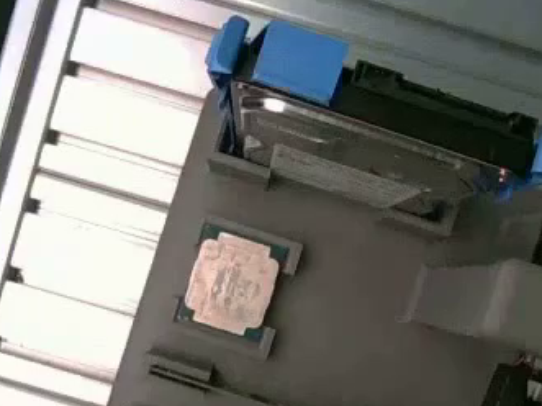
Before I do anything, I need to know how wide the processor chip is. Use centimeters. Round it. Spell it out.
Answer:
Four centimetres.
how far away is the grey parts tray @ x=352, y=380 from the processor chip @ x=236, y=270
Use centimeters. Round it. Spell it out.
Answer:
Nine centimetres.
